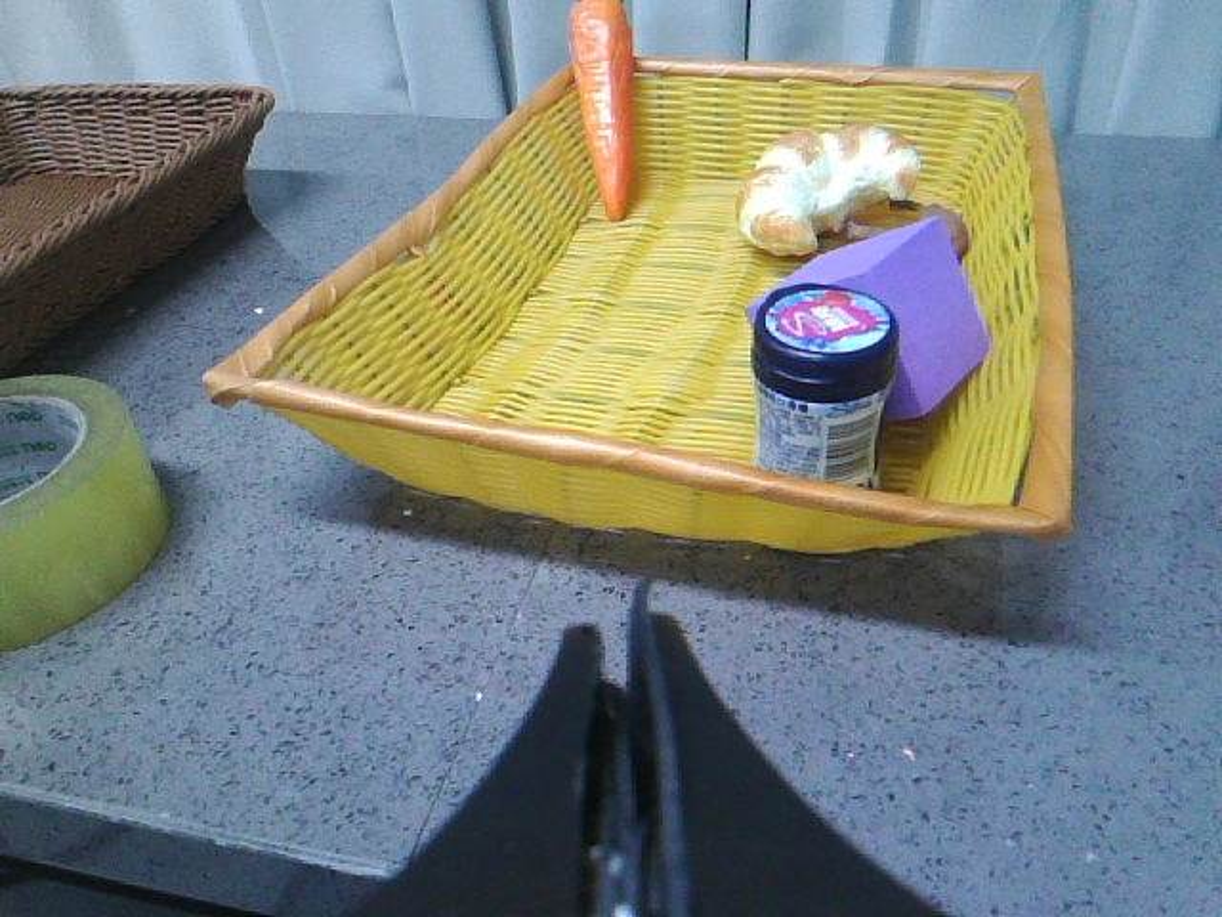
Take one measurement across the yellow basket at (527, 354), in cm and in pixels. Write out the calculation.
Actual size ≈ 30.0 cm
Opposite edges: (313, 288), (1069, 318)
Apparent size = √((1069 - 313)² + (318 - 288)²) = 757 px
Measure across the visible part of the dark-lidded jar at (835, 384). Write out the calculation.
Actual size ≈ 4.4 cm
Opposite edges: (755, 371), (887, 393)
Apparent size = √((887 - 755)² + (393 - 371)²) = 134 px
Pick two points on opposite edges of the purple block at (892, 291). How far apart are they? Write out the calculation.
Actual size ≈ 6.8 cm
Opposite edges: (853, 244), (964, 377)
Apparent size = √((964 - 853)² + (377 - 244)²) = 173 px
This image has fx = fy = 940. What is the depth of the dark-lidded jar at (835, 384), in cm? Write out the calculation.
Depth = focal length × actual size / apparent size = 940 × 4.4 / 134 = 30.9 cm
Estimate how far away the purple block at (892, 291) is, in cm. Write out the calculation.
Depth = focal length × actual size / apparent size = 940 × 6.8 / 173 = 36.9 cm
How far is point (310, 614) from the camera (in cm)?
33.9
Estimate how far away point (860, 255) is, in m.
0.359
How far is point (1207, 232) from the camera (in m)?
0.551
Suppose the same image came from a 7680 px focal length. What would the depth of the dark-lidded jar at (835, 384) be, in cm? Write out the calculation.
Depth = focal length × actual size / apparent size = 7680 × 4.4 / 134 = 252.2 cm
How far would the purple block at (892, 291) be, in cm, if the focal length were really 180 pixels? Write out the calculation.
Depth = focal length × actual size / apparent size = 180 × 6.8 / 173 = 7.1 cm
